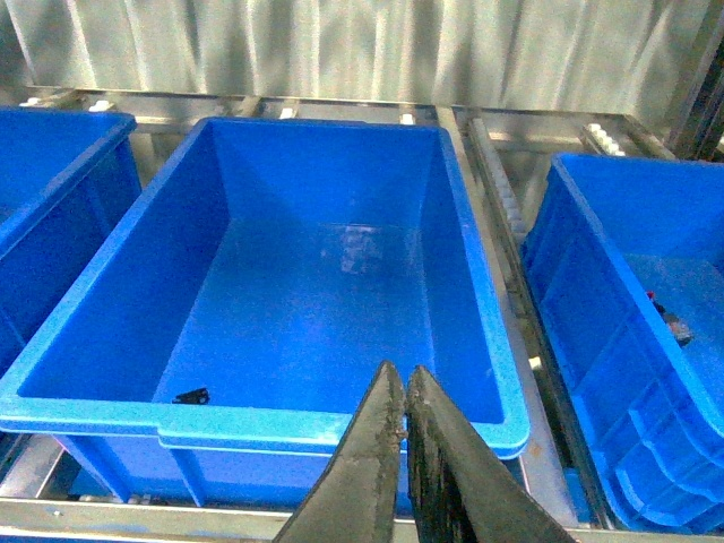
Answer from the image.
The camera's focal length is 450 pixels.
what is distance of point x=605, y=242 to the camera 45.7 cm
Point x=388, y=292 is it farther from camera than point x=615, y=390? True or false? true
From where the camera is, is point x=319, y=229 the more distant one compared to point x=559, y=287? True or false? true
Now find how far point x=615, y=390 is from point x=240, y=396. 37.5 cm
distance from camera to point x=240, y=396? 49.2 cm
How far back from the lens is point x=313, y=346? 55.6 cm
